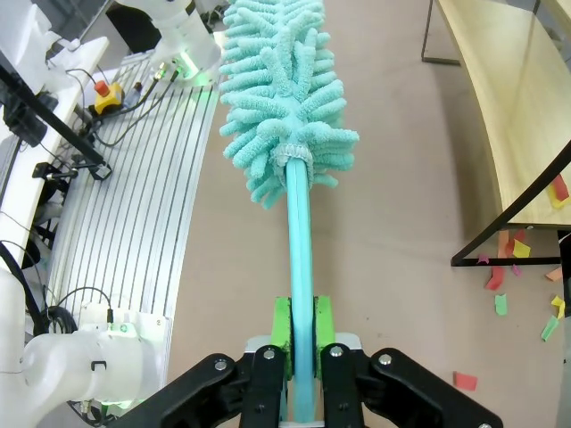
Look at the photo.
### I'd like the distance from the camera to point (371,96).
0.519 m

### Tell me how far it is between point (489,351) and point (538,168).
0.250 m

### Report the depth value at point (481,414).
0.067 m

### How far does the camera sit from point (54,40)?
0.760 m

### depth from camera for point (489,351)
0.349 m

